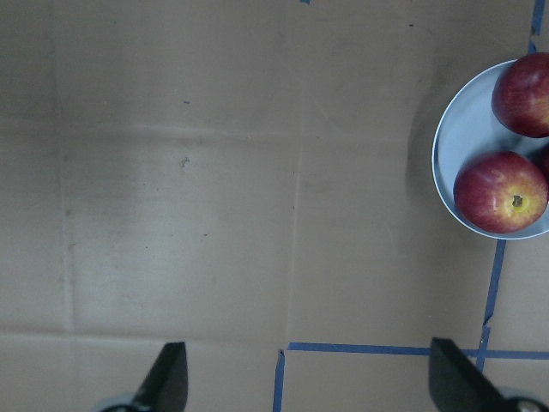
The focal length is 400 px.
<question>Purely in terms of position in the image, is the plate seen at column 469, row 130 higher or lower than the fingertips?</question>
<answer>Higher.</answer>
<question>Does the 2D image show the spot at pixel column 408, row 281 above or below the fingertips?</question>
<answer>Above.</answer>
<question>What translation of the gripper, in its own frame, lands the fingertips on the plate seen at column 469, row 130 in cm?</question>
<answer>Right by 18.6 centimetres / up by 11.0 centimetres / forward by 26.6 centimetres.</answer>
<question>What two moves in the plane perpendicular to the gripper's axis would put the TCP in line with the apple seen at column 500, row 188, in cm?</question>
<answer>Right by 19.0 centimetres / up by 5.4 centimetres.</answer>
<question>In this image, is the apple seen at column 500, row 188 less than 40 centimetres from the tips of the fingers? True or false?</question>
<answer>True.</answer>
